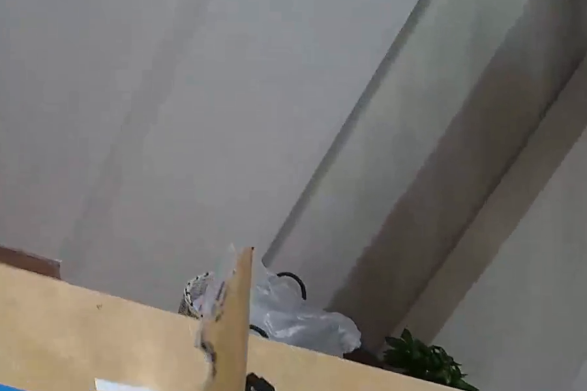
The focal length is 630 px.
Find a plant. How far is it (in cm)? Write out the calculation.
Position in the image: (421, 360)
Edge pixels: (386, 344), (464, 373)
Span in pixels = sqrt((464 - 386)^2 + (373 - 344)^2) = 83 px
Physical span ≈ 27.7 cm
Distance from the camera = focal length * physical span / span in pixels = 630 * 27.7 / 83 = 210.3 cm
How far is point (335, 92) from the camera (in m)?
1.681
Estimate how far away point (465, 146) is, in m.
2.139
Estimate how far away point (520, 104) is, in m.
2.115
